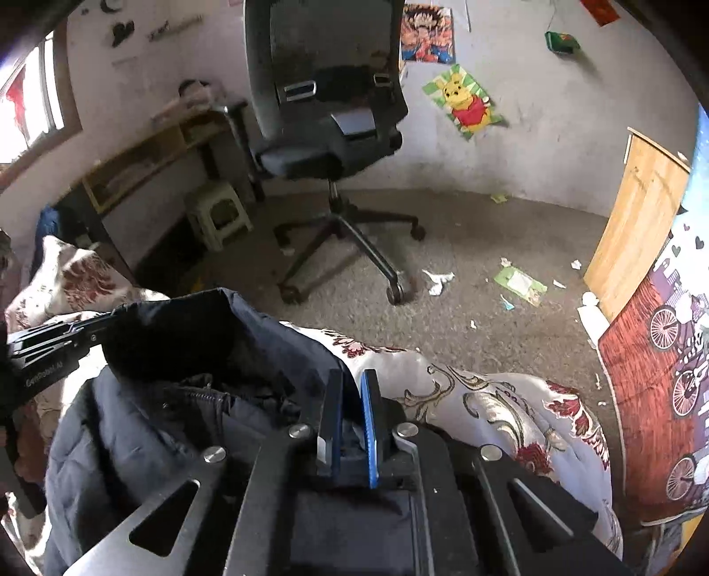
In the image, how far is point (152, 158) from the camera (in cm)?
71.5

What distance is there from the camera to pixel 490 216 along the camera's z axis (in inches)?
48.16

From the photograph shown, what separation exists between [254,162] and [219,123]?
0.719 metres

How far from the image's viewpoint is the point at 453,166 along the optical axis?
1.308m

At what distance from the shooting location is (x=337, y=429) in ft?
0.259

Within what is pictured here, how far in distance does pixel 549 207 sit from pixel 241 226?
1.820 m

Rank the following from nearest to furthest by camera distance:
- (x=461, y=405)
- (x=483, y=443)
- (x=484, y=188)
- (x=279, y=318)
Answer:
(x=483, y=443) < (x=461, y=405) < (x=279, y=318) < (x=484, y=188)

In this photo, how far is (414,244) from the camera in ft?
3.662

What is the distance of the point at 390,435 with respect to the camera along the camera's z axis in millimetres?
78

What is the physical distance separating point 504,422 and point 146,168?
1186mm

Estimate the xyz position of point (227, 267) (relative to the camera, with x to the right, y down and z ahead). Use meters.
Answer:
(-0.572, -0.188, 1.164)

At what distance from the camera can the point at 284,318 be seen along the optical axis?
3.054 ft

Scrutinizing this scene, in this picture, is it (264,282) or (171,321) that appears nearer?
(171,321)

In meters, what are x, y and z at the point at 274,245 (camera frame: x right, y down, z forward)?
(-0.365, -0.297, 1.227)

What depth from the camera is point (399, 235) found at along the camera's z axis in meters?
1.169

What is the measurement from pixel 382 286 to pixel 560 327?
0.687 m

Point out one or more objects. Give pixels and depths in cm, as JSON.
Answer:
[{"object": "flowered spread", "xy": [510, 421], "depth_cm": 19.5}, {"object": "littered grey floor", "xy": [488, 248], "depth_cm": 106.1}, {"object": "small stool", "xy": [217, 213], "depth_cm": 120.3}, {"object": "black office chair", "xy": [328, 111], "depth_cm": 55.2}]
